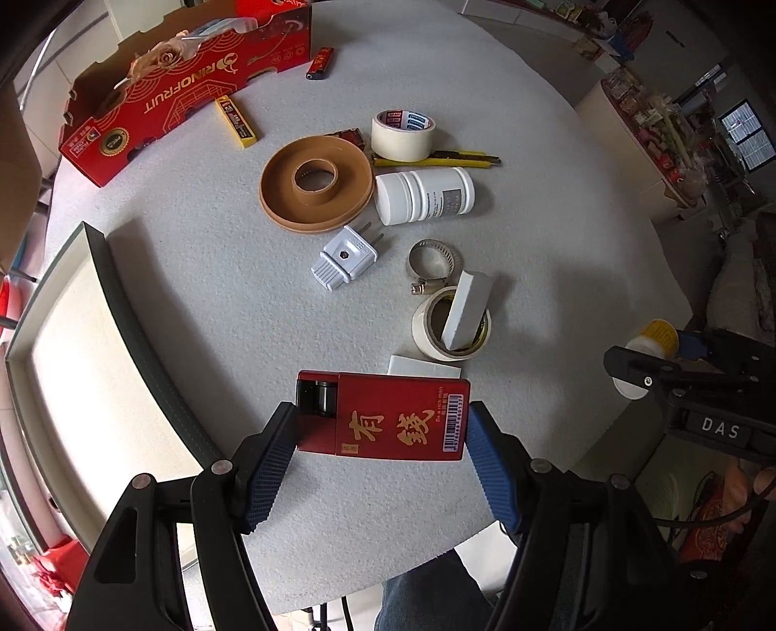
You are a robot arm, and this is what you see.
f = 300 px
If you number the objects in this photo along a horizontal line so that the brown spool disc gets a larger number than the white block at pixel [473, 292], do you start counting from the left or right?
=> right
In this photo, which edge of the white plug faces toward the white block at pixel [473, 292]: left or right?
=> right
